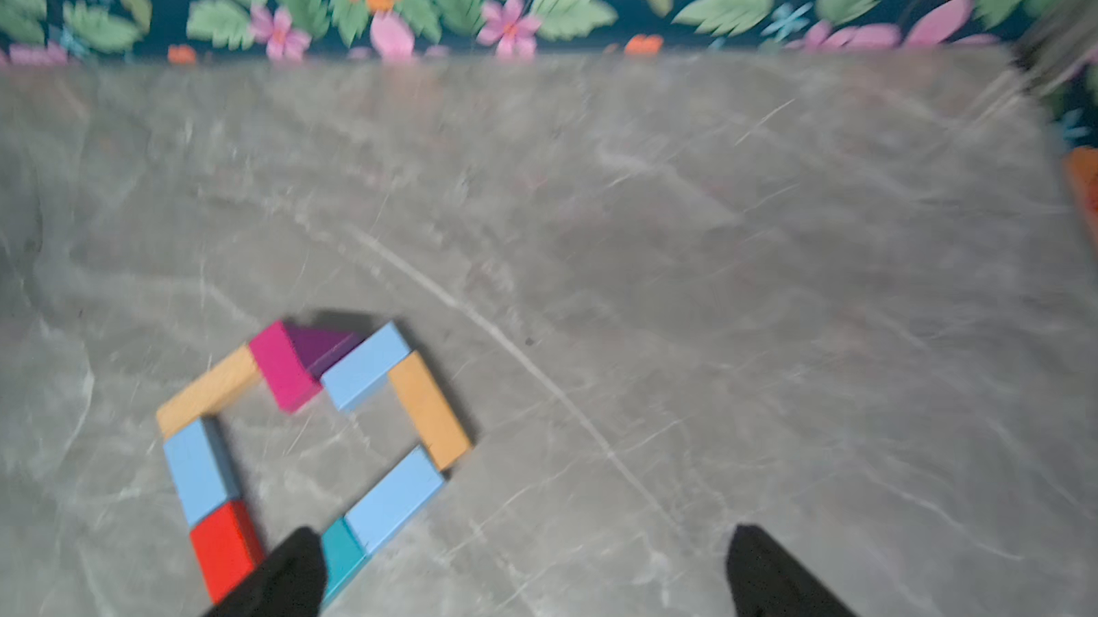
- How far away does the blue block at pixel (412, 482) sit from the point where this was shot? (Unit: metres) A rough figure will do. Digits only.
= 0.30
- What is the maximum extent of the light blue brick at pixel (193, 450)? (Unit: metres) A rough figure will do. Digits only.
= 0.06
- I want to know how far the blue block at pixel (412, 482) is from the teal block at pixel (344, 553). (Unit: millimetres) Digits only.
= 56
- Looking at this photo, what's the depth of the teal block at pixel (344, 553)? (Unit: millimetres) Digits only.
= 285
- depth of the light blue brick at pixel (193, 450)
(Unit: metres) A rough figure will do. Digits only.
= 0.32
